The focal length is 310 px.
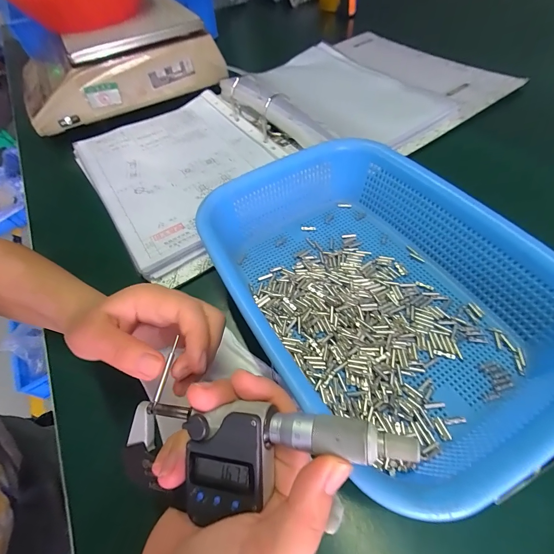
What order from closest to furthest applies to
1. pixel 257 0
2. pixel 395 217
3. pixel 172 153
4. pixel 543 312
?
pixel 543 312
pixel 395 217
pixel 172 153
pixel 257 0

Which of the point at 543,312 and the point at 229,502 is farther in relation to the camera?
the point at 543,312

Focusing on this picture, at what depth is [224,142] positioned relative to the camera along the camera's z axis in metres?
0.44

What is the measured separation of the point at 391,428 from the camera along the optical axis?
0.22 meters

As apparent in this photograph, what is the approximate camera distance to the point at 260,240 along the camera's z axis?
0.34 m

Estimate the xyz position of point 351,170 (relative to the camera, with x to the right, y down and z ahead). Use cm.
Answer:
(8.3, -11.7, 34.2)

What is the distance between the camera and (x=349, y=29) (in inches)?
29.08

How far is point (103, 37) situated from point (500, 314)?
0.60 meters

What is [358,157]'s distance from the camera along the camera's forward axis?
1.079 ft

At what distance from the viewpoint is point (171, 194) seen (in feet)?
1.27

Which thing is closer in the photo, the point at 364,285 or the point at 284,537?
the point at 284,537

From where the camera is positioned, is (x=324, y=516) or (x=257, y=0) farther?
(x=257, y=0)

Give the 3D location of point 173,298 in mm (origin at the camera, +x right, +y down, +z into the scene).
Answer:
(-66, 14, 198)

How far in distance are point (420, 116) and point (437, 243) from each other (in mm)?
254

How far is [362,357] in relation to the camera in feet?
0.83

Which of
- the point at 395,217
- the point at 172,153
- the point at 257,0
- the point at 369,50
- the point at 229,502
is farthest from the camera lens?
the point at 257,0

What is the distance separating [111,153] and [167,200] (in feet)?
0.48

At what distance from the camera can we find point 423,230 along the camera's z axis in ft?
1.00

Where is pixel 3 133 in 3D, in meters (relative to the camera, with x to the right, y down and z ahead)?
(-1.282, -0.672, 1.451)

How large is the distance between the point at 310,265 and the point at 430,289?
0.12 metres

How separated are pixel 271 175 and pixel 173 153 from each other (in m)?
0.20

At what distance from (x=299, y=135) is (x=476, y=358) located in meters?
0.34

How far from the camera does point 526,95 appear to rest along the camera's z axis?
0.48 m
